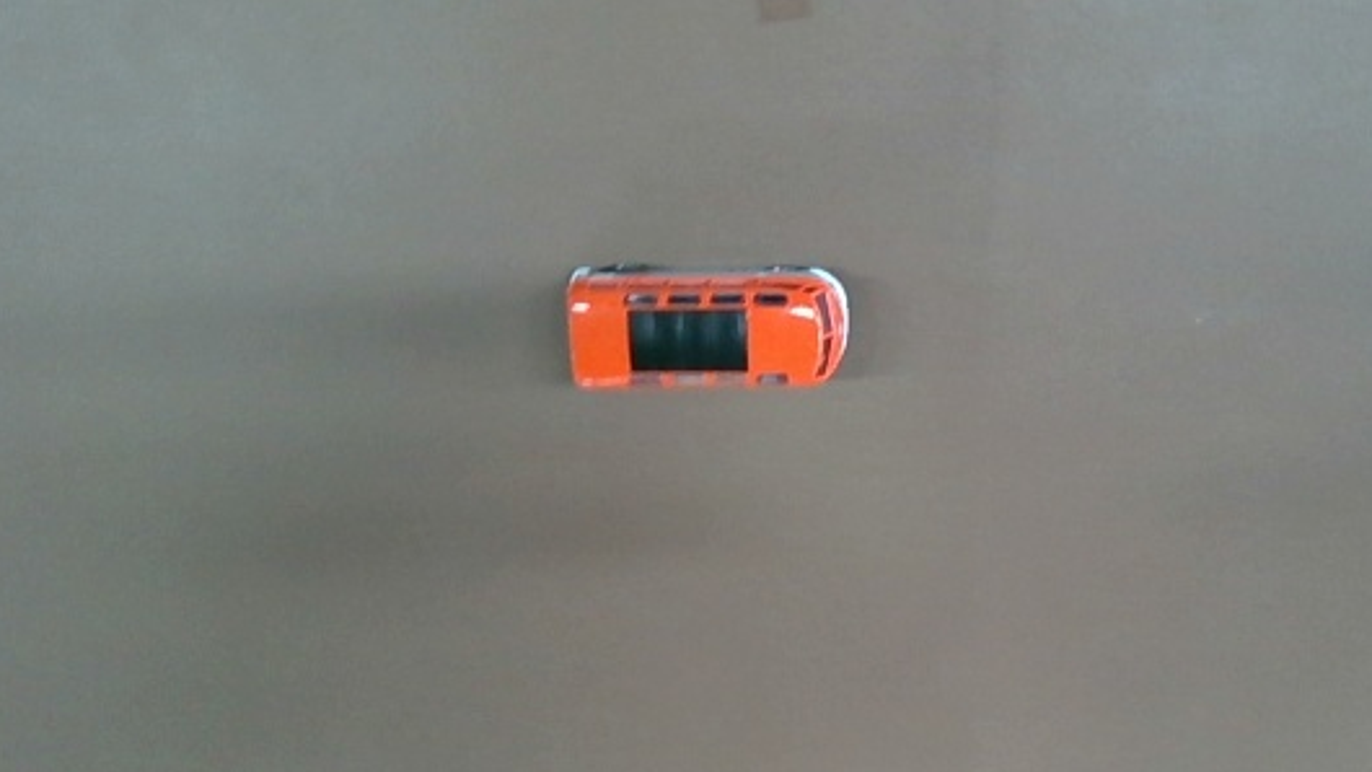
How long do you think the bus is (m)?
0.119 m.
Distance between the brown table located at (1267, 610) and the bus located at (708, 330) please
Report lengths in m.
0.326 m.
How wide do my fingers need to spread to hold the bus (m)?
0.051 m.
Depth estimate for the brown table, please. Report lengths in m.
0.521 m.
